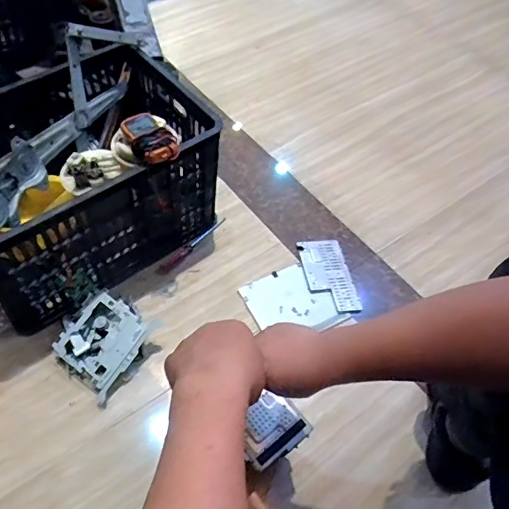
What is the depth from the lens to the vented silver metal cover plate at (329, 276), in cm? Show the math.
Edges: (314, 240), (341, 313)
Real span across the view ≈ 16.6 cm
Apparent span = √((341 − 314)² + (313 − 240)²) = 78 px
Focal length ≈ 450 px
Distance = focal length × real span / apparent span = 450 × 16.6 / 78 = 95.8 cm
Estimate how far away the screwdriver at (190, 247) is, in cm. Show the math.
Edges: (157, 274), (221, 218)
Real span across the view ≈ 18.7 cm
Apparent span = √((221 − 157)² + (274 − 218)²) = 85 px
Distance = focal length × real span / apparent span = 450 × 18.7 / 85 = 99.0 cm
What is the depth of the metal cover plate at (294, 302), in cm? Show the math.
Edges: (251, 314), (351, 314)
Real span across the view ≈ 20.8 cm
Apparent span = 351 − 251 = 100 px
Distance = focal length × real span / apparent span = 450 × 20.8 / 100 = 93.6 cm
